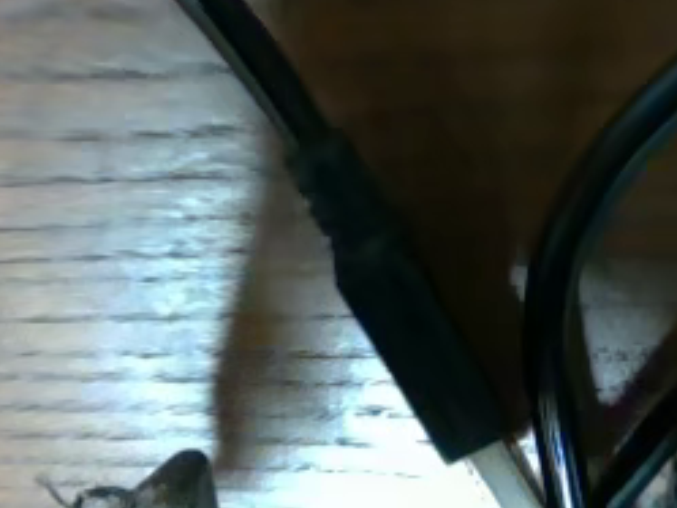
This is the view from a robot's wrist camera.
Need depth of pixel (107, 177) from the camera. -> 9.2 centimetres
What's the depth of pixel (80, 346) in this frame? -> 10.1 centimetres
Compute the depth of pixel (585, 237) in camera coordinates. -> 8.4 centimetres
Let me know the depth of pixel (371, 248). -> 8.5 centimetres
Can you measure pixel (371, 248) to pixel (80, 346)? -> 3.7 centimetres
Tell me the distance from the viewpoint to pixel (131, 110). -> 8.8 centimetres
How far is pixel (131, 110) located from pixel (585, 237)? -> 4.6 centimetres
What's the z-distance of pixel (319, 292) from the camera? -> 9.3 centimetres
